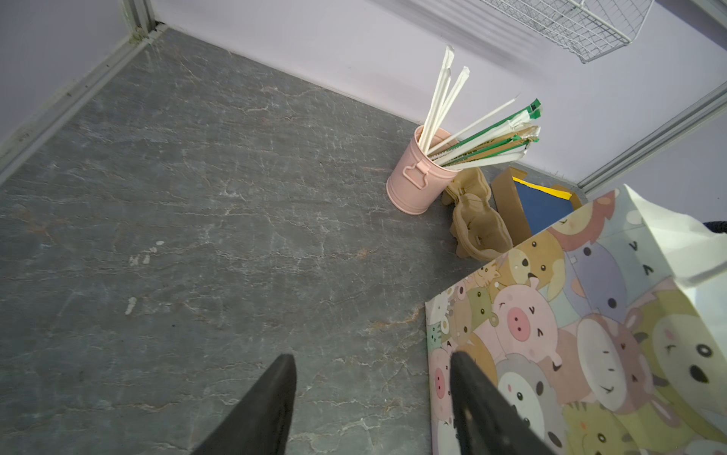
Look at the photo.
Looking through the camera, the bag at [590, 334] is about 182 mm away.
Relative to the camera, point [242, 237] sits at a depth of 342 mm.
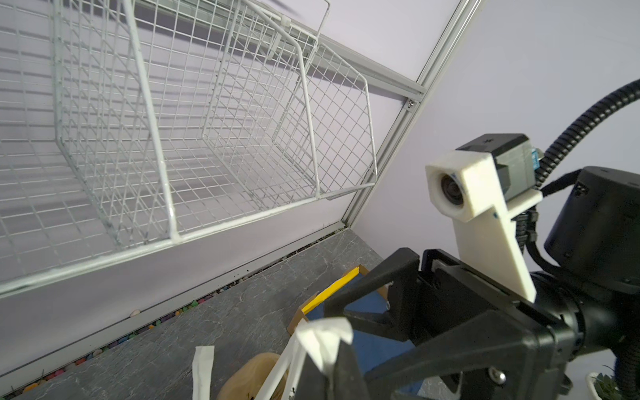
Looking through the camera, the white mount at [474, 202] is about 135 mm away.
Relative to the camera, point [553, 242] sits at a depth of 178 mm.
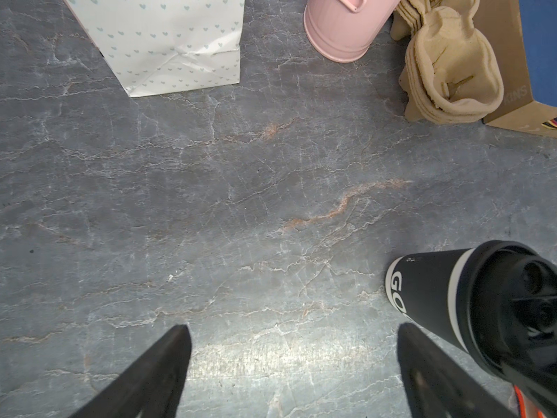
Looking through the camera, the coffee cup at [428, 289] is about 187 mm away.
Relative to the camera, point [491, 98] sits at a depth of 251 mm.
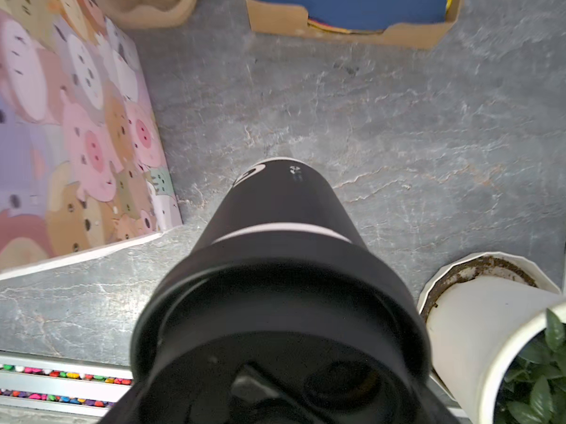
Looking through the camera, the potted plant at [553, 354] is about 235 mm away.
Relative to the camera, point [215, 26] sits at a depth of 363 mm.
